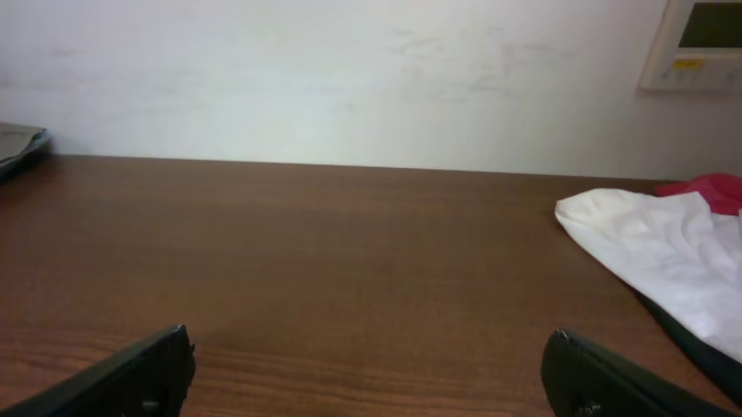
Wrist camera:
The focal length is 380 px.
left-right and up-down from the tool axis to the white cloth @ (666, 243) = right: 313 millimeters and down: 128 millimeters
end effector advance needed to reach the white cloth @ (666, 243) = 272 millimeters
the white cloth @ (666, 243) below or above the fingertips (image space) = above
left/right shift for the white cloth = right: 313 millimeters
